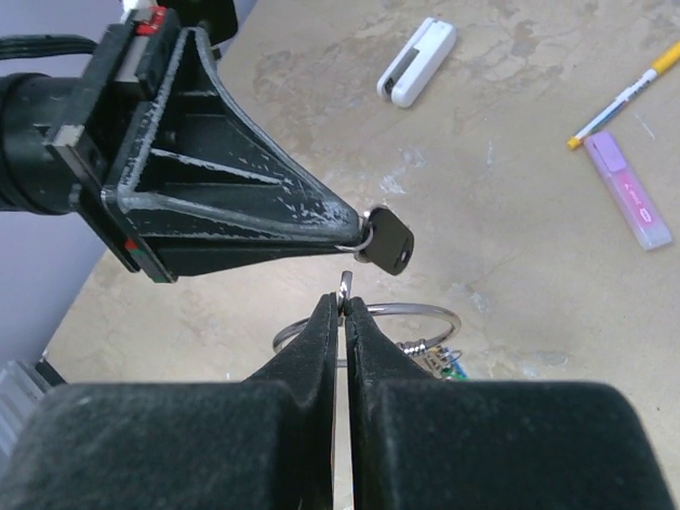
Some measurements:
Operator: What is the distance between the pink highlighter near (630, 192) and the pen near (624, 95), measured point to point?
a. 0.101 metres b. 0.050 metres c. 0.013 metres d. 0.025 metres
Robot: a
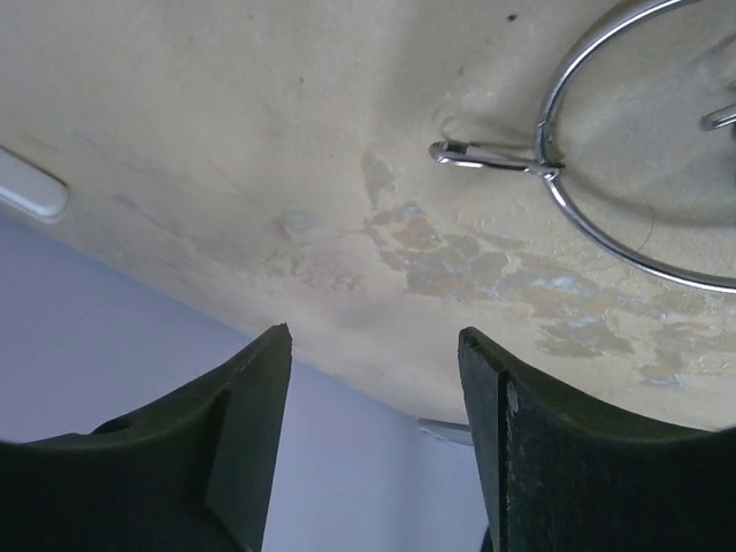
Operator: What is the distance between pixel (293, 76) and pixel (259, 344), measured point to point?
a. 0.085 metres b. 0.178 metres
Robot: a
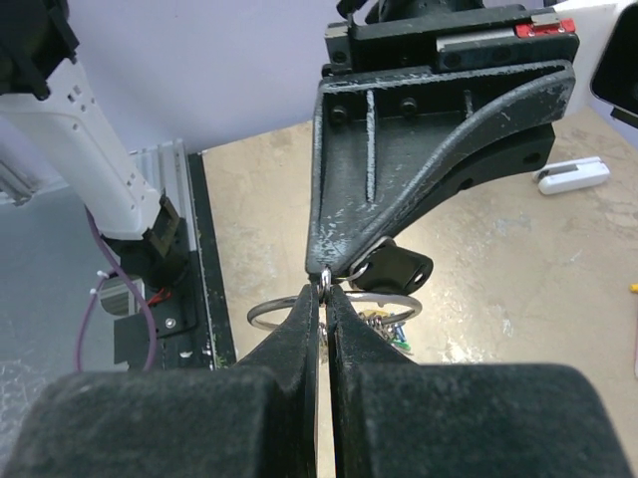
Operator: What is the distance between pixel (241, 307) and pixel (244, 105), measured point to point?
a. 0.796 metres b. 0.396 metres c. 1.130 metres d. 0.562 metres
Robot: b
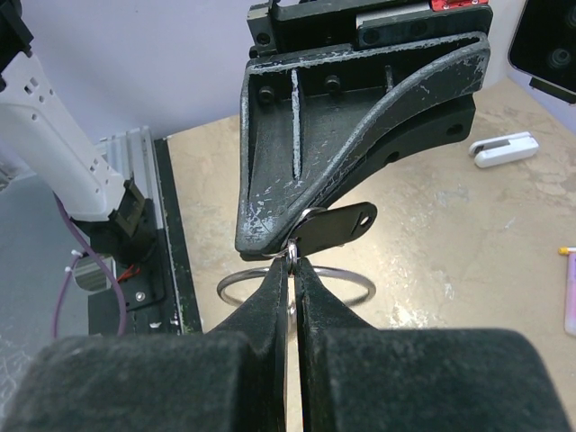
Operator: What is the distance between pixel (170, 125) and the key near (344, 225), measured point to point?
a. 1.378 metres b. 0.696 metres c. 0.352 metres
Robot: b
